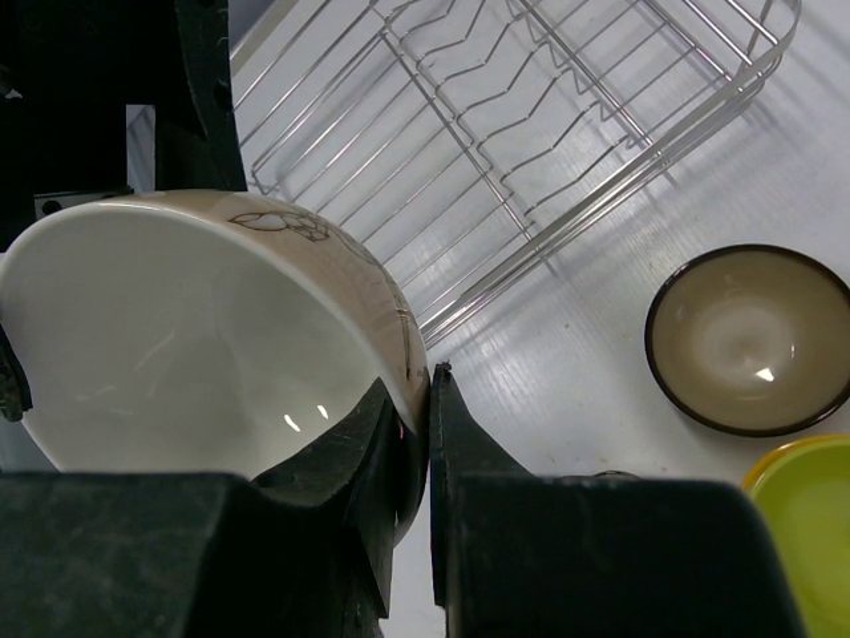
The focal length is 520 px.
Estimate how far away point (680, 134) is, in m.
0.385
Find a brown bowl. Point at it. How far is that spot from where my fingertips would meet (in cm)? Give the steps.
Where the fingertips would meet: at (416, 382), depth: about 14.9 cm
Brown bowl: at (748, 332), depth: about 34.6 cm
Ahead = object depth - fingertip depth = 34.6 - 14.9 = 19.7 cm
Right of the fingertips: about 21.5 cm
Down from the fingertips: about -0.8 cm
Distance = sqrt(ahead^2 + right^2 + down^2) = sqrt(19.7^2 + 21.5^2 + (-0.8)^2) = 29.2 cm
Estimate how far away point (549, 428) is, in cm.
40.9
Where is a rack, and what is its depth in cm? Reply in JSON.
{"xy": [465, 133], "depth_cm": 46.7}
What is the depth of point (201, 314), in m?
0.171
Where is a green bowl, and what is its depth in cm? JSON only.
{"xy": [798, 485], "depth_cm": 28.1}
